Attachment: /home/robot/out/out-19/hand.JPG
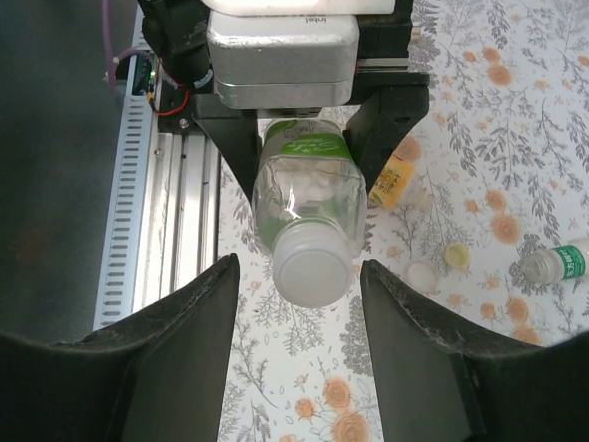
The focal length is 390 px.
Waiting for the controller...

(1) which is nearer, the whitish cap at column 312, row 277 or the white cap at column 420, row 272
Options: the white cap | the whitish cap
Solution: the whitish cap
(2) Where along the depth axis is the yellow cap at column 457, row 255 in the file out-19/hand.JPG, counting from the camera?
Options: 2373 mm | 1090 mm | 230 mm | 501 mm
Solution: 501 mm
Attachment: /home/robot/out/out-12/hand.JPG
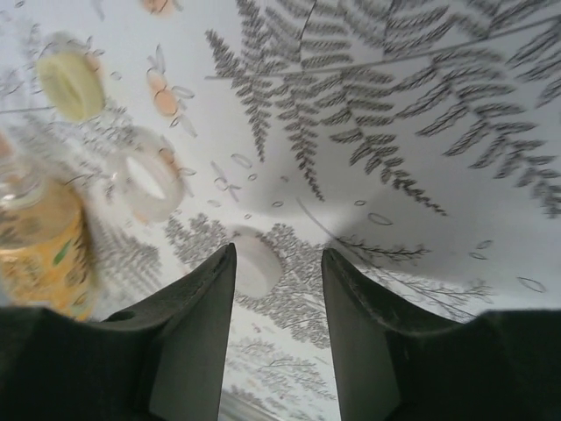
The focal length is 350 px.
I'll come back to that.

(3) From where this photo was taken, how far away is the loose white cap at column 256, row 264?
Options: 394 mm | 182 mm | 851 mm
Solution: 182 mm
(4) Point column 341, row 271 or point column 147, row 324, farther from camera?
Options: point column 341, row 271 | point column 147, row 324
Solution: point column 341, row 271
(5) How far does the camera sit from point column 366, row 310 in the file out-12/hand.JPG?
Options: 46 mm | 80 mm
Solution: 80 mm
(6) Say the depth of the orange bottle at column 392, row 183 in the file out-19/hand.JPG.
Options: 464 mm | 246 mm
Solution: 464 mm
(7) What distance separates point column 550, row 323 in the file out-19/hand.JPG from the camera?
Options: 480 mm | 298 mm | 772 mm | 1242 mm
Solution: 480 mm
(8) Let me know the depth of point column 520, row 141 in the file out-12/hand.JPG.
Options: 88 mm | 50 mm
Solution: 88 mm
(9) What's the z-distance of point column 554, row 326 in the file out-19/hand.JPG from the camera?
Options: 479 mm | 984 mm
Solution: 479 mm
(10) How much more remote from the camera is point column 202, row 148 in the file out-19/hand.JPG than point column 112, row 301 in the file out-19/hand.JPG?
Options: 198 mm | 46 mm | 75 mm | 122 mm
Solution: 75 mm
